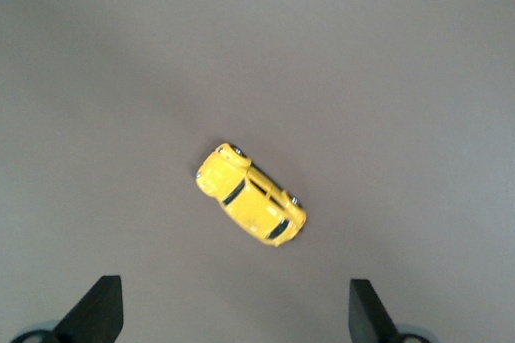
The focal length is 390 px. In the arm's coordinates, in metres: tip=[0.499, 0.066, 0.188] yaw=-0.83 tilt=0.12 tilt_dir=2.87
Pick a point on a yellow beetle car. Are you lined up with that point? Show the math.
Yellow beetle car: pixel (263, 208)
Spot straight below the gripper: (272, 172)
Gap right in the picture ≈ -0.005 m
Gap up in the picture ≈ -0.024 m
Picture right, in the arm's axes = (cos(yaw), sin(yaw)) = (cos(-0.83), sin(-0.83)) = (0.675, -0.738)
Picture up, in the arm's axes = (-sin(yaw), cos(yaw)) = (0.738, 0.675)
Move = gap right × picture right + gap up × picture up = -0.005 × (0.675, -0.738) + (-0.024) × (0.738, 0.675) = (-0.021, -0.013) m
Goal = tip + move = (0.499, 0.066) + (-0.021, -0.013) = (0.478, 0.053) m
Length of the move = √((-0.021)² + (-0.013)²) = 0.025 m
Lined up (within 0.02 m)? 0.025 ≥ 0.02, so no
